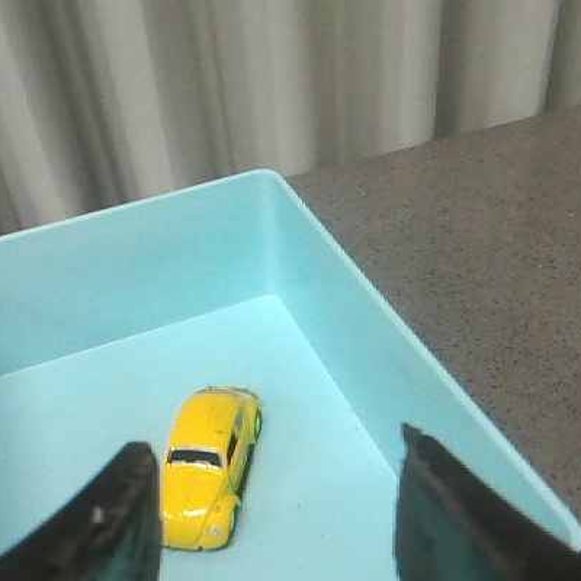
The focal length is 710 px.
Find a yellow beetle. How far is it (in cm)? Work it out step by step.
Pixel: (205, 468)
Endpoints: (185, 550), (226, 386)
Size in pixels = √((226 − 185)² + (550 − 386)²) = 169 px
Actual size ≈ 9.2 cm
Depth = focal length × actual size ÷ size in pixels = 710 × 9.2 ÷ 169 = 38.7 cm
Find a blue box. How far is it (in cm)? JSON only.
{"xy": [376, 311], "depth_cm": 35.7}
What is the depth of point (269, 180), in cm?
45.3
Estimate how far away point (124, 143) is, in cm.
64.0
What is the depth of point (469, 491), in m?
0.097
